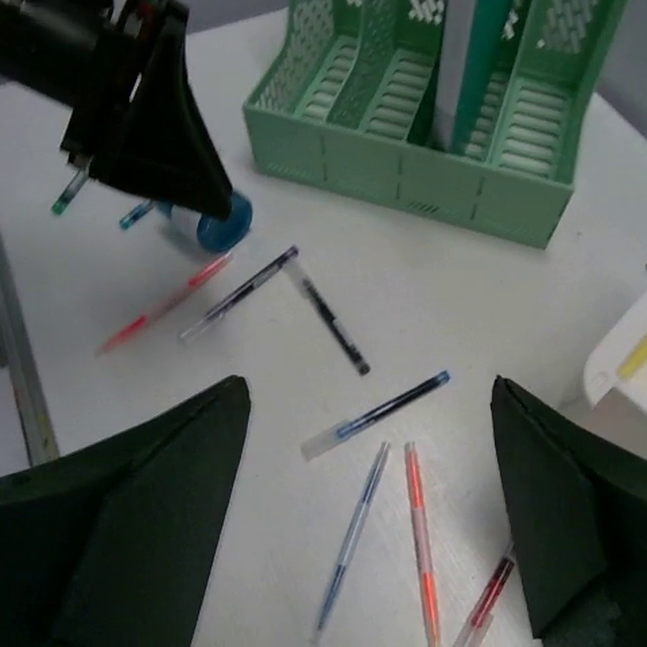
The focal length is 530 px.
Imagine a barrier running down the left edge of the frame. Which would be nearer to it sideways, the red pen at [213, 268] or the orange pen at [414, 481]?
the red pen
Which half of the photo could you skip when looking for the red pen at [213, 268], right or left?
right
If objects were handed over in order from the top of the image to the bottom, which of the red pen at [213, 268] or the orange pen at [414, 481] would be handed over first?
the red pen
